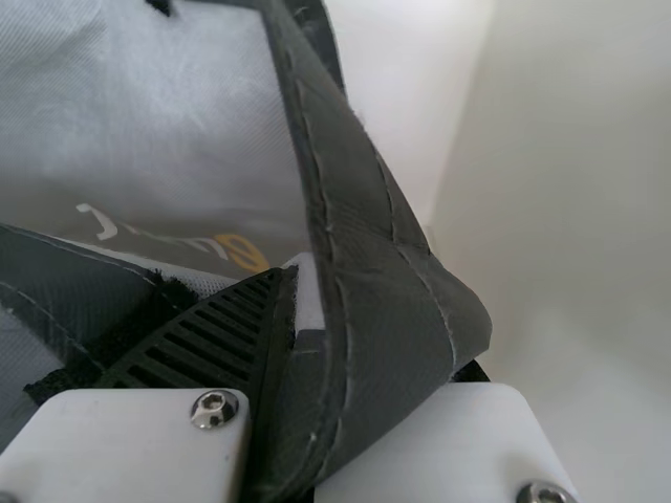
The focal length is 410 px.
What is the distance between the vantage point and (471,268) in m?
0.41

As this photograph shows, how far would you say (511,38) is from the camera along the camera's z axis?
0.928 ft

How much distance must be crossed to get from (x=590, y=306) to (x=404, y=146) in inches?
9.04

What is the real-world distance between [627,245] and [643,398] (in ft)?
0.25

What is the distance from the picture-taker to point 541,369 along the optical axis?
0.966 ft

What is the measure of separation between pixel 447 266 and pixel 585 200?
259mm

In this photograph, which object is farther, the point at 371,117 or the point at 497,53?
the point at 371,117

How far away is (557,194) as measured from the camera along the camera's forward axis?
24.9 cm

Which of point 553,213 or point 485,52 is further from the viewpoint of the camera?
point 485,52

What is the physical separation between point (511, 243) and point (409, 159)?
5.75 inches

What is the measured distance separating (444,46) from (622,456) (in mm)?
296

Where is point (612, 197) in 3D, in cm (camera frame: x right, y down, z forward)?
(13.8, -2.7, 20.3)

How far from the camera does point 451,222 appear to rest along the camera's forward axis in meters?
0.45

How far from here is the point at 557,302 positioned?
0.26 m

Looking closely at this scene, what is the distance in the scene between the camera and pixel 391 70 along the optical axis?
0.33 m

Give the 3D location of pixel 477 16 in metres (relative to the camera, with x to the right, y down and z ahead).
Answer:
(0.104, -0.173, 0.300)

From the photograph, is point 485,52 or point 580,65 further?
point 485,52

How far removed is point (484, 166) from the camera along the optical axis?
345 mm

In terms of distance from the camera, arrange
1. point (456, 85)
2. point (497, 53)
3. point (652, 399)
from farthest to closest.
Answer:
point (456, 85) > point (497, 53) > point (652, 399)

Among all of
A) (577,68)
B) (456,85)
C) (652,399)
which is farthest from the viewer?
(456,85)

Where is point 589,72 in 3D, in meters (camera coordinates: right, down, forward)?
(0.134, -0.094, 0.216)

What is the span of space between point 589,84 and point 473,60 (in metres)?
0.13

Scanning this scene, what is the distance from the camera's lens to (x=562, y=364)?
0.27 m
